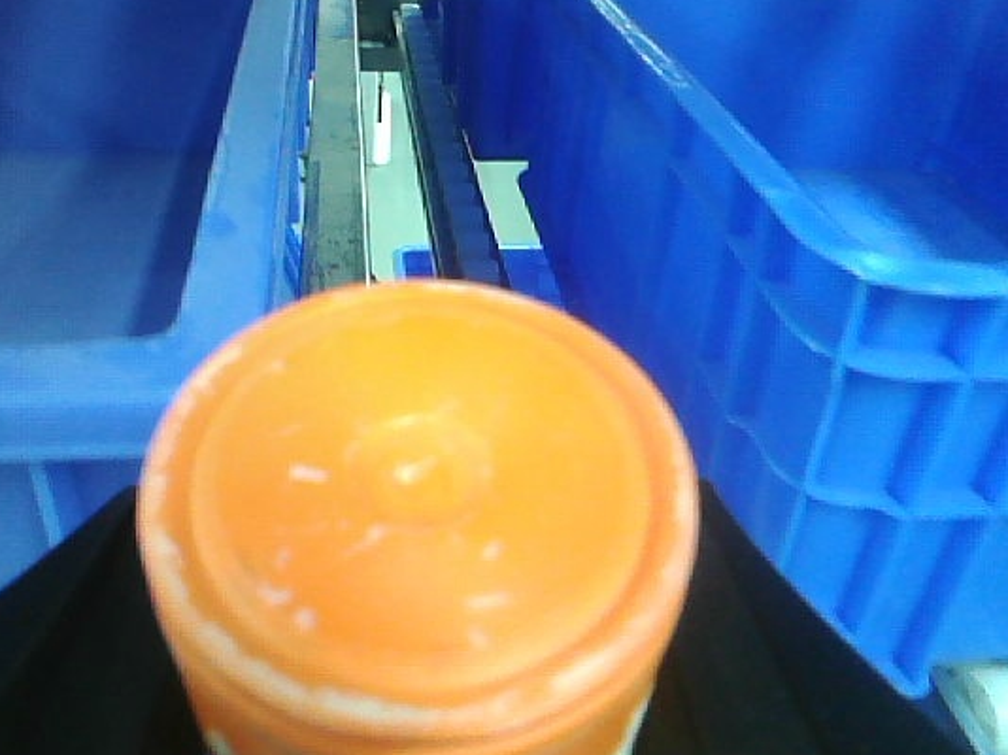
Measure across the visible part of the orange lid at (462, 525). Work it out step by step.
Physical span ≈ 4.9 cm
Opposite edges: (138, 525), (697, 525)
Span in the image = 697 - 138 = 559 px
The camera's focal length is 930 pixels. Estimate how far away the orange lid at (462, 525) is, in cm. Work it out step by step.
Distance from the camera = focal length * physical span / span in the image = 930 * 4.9 / 559 = 8.2 cm
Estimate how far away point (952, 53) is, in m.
0.623
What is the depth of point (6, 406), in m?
0.161
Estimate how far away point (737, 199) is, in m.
0.285
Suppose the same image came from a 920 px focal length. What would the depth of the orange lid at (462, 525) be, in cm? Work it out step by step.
Distance from the camera = focal length * physical span / span in the image = 920 * 4.9 / 559 = 8.1 cm
